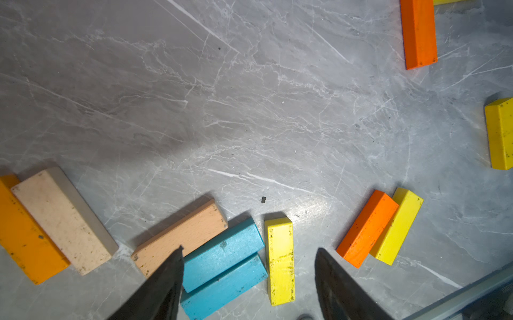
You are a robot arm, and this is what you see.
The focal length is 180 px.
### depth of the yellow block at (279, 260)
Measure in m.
0.198 meters

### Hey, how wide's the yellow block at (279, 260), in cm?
3.2 centimeters

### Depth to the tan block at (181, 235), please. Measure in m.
0.172 meters

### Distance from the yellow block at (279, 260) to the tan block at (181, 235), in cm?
10.9 centimeters

